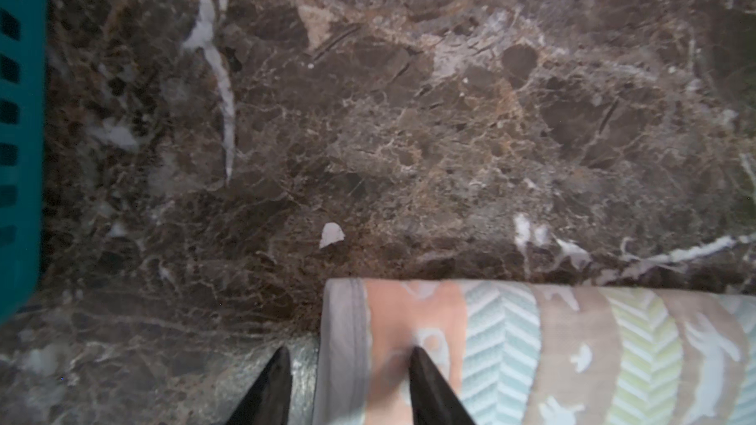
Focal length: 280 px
(1) Lateral shift needed to align the end effector with the chevron towel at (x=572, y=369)? Tell me briefly.
Solution: Roughly 80 millimeters to the right for the chevron towel.
(2) depth from camera for the chevron towel
Tell me briefly.
Solution: Somewhere near 97 millimeters.
(3) Find how much the chevron towel is above or below the end effector axis, per the wrist camera. Tell me briefly.
Solution: 4 millimeters down relative to the gripper axis.
